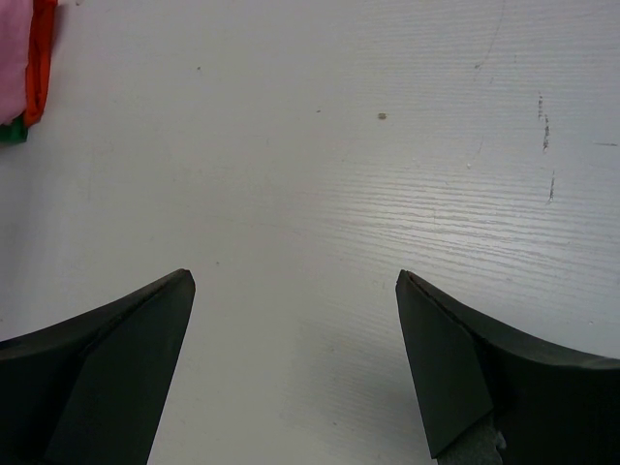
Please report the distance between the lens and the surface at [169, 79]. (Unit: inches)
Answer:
It's roughly 15.8in from the lens.
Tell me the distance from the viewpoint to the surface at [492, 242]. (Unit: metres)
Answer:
Roughly 0.245m.
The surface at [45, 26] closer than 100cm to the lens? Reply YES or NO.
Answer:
YES.
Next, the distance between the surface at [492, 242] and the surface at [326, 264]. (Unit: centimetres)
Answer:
Around 11.8cm.
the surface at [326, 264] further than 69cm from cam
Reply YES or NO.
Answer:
NO.
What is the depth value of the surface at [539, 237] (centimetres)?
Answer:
I'd say 23.4cm.
